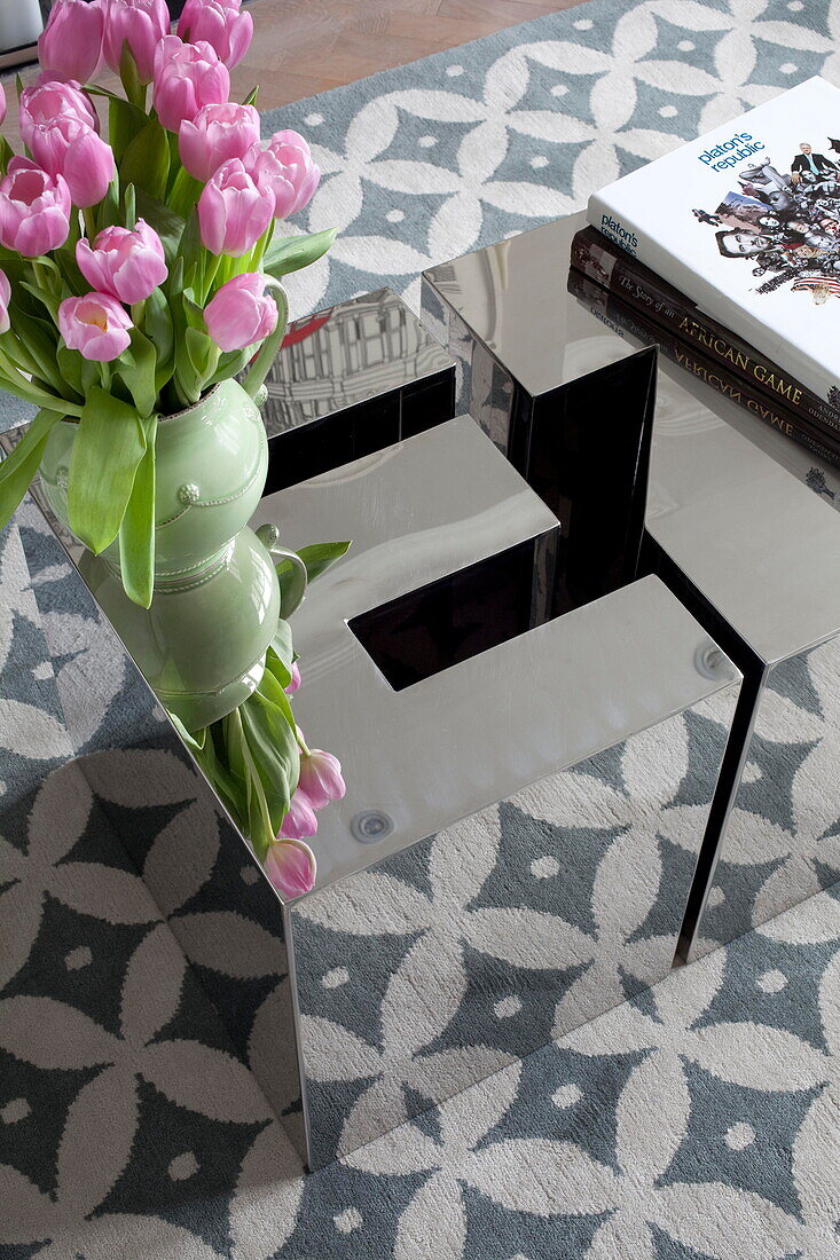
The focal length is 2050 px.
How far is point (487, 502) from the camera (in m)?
1.641
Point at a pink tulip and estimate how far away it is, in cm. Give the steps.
Position in the image: (233, 211)
Edges: (230, 256), (235, 158)
Span in the image = √((235 − 230)² + (256 − 158)²) = 98 px
True span ≈ 5.9 cm
Depth = focal length × true span / span in the image = 2050 × 5.9 / 98 = 123.4 cm
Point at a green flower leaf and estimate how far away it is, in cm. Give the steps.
Position in the image: (140, 527)
Edges: (135, 603), (148, 418)
Span in the image = √((148 − 135)² + (603 − 418)²) = 185 px
True span ≈ 11.8 cm
Depth = focal length × true span / span in the image = 2050 × 11.8 / 185 = 130.8 cm
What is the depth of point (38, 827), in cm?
191.1
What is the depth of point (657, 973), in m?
1.803
